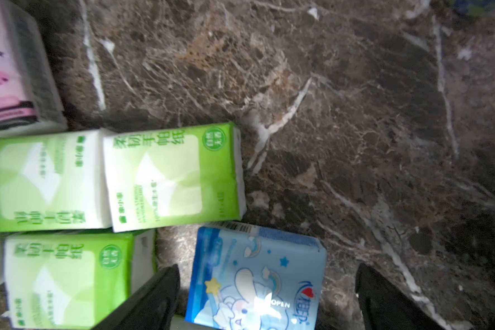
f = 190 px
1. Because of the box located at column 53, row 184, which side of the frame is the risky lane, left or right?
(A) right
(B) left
B
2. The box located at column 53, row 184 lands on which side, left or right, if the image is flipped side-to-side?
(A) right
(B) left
A
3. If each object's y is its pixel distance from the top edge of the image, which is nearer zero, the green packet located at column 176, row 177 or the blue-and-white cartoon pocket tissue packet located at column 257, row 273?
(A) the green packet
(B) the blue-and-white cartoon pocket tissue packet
A
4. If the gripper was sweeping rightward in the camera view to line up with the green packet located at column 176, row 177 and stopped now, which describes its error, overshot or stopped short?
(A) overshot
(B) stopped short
A
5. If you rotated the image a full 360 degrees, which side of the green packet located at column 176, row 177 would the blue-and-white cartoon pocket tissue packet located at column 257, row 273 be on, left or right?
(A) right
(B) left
A
